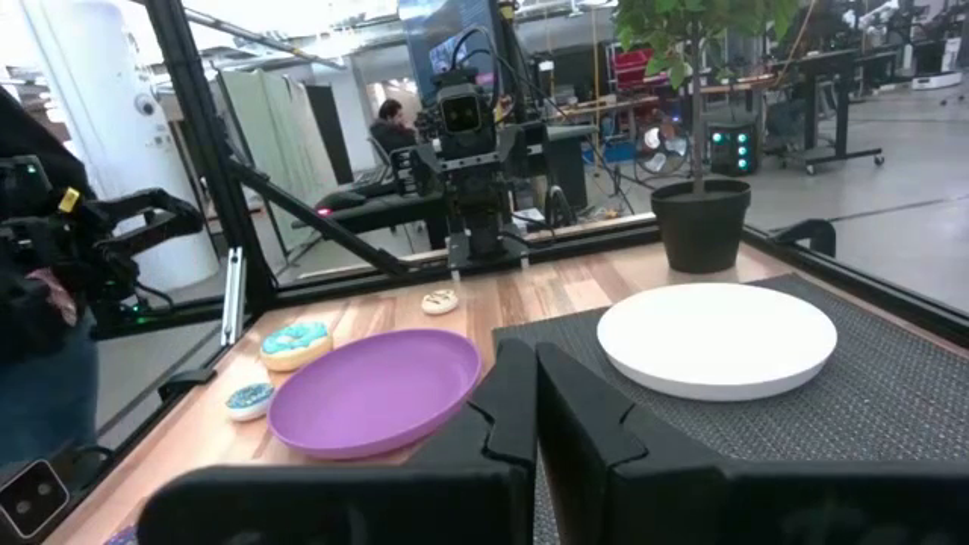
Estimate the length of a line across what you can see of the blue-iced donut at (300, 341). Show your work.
Actual span ≈ 7.3 cm
Edges: (264, 361), (326, 330)
Span in pixels = sqrt((326 - 264)^2 + (361 - 330)^2) = 69 px
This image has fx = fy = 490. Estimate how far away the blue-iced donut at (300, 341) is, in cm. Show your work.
Depth = focal length * actual span / span in pixels = 490 * 7.3 / 69 = 51.8 cm
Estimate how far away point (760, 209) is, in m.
3.012
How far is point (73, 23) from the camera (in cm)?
249.8
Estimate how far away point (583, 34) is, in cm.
358.5
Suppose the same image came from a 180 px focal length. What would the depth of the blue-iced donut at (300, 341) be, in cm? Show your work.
Depth = focal length * actual span / span in pixels = 180 * 7.3 / 69 = 19.0 cm
